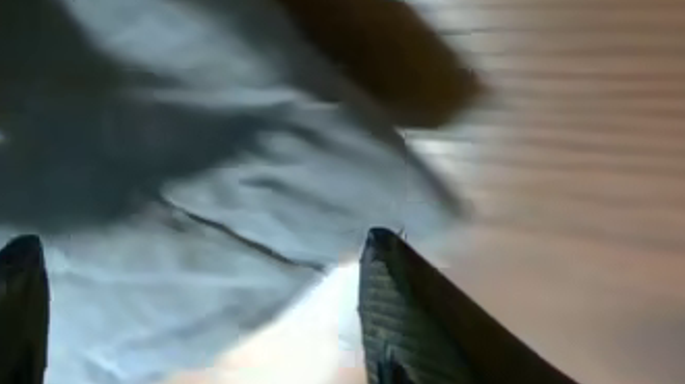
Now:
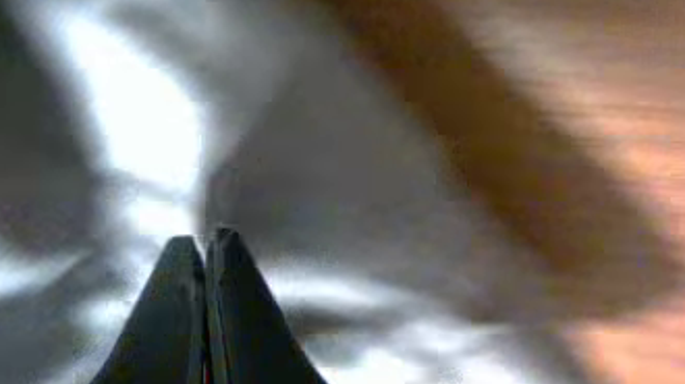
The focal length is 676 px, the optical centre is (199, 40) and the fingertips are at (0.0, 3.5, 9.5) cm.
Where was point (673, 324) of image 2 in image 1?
[476, 129]
